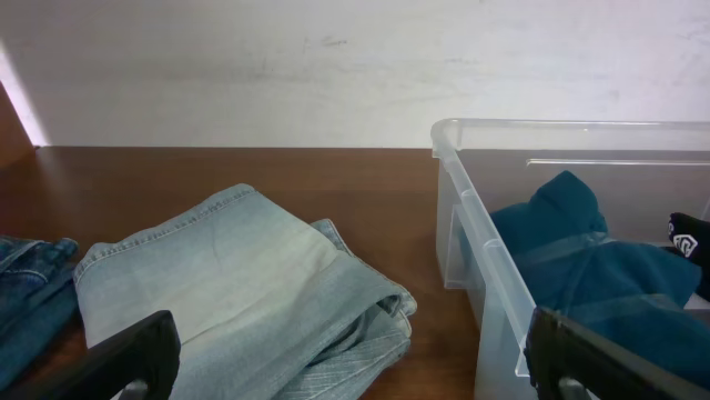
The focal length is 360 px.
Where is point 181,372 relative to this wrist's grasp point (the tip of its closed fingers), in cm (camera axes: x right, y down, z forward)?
(-11.0, 7.5, 13.1)

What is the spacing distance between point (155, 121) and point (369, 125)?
0.355 m

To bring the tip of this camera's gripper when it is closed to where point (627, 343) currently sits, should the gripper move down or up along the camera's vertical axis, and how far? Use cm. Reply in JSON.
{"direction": "down", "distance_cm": 4.8}

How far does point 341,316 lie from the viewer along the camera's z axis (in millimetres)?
243

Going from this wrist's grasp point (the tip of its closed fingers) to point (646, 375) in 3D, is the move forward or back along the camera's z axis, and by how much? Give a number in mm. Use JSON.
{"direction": "back", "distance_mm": 35}

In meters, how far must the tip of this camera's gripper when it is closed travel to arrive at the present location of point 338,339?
0.152

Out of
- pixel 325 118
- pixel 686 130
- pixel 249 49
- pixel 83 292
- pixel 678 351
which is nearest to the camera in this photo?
pixel 678 351

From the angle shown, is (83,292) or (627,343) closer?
(627,343)

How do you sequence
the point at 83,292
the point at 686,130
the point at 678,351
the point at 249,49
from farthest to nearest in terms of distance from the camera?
the point at 249,49 → the point at 686,130 → the point at 83,292 → the point at 678,351

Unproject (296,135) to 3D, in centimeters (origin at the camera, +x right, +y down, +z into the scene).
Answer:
(-10.1, -11.0, 60.5)

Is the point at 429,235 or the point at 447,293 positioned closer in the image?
the point at 447,293

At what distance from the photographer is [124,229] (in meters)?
0.414

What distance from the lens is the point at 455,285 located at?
1.102 ft

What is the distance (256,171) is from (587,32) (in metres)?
0.530

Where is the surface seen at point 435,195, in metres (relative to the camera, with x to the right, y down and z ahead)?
(0.105, -0.008, 0.482)

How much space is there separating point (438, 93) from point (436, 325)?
1.276 feet

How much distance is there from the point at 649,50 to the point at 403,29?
0.375m

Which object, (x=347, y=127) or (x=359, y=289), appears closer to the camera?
(x=359, y=289)

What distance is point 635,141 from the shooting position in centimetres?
34.5

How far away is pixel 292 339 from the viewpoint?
23.8 cm

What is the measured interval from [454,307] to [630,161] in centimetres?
23.0

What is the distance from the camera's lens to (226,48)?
538 mm

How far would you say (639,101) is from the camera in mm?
576

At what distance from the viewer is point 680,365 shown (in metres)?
0.188

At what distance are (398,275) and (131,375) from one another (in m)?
0.294

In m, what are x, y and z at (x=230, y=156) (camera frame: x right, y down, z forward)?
(-0.204, -0.072, 0.581)

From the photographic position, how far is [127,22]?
52.1cm
